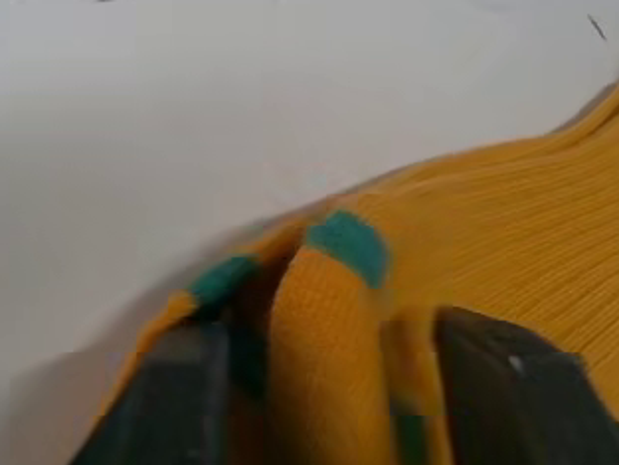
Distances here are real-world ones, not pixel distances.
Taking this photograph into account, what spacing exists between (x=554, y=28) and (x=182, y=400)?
16.3 cm

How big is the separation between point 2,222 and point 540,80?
135 millimetres

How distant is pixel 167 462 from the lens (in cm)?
6.5

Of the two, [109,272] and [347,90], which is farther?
[347,90]

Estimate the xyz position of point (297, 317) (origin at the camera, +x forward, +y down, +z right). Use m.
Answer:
(0.084, 0.009, -0.001)

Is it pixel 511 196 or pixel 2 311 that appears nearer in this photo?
pixel 2 311

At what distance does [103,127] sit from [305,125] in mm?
37

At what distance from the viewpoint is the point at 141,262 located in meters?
0.103

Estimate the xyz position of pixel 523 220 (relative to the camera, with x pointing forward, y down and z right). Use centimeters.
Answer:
(14.2, -0.2, 3.8)

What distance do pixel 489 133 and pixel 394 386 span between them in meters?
0.078

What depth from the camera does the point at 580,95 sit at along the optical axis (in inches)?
7.70

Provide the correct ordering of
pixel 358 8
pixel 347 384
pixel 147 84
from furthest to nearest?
pixel 358 8 > pixel 147 84 > pixel 347 384

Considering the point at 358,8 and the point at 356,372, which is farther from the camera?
the point at 358,8

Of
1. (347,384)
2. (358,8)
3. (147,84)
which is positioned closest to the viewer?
(347,384)

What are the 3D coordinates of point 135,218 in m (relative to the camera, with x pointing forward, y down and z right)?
(0.105, -0.002, -0.024)

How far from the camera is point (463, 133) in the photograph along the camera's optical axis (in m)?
0.159

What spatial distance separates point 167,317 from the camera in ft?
0.312

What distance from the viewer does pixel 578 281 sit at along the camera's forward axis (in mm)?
144

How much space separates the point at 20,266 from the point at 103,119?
0.026 metres

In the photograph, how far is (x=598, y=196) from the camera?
15.9cm

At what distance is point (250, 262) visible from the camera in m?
0.102

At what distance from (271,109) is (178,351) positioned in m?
0.059

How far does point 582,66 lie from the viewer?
0.663ft
